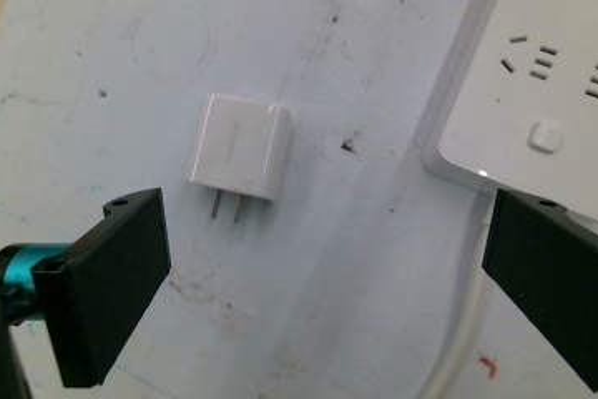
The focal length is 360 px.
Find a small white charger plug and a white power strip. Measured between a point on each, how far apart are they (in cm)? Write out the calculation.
Small white charger plug: at (240, 148), depth ≈ 18.3 cm
White power strip: at (557, 100), depth ≈ 16.5 cm
Offset in the image plane ≈ 15.0 cm
Depth offset = 18.3 − 16.5 = 1.8 cm
Total distance = √(offset in the image plane² + depth offset²) = √(15.0² + 1.8²) = 15.1 cm
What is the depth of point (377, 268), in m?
0.20
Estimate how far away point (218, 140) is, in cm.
18.5
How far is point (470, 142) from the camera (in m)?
0.17
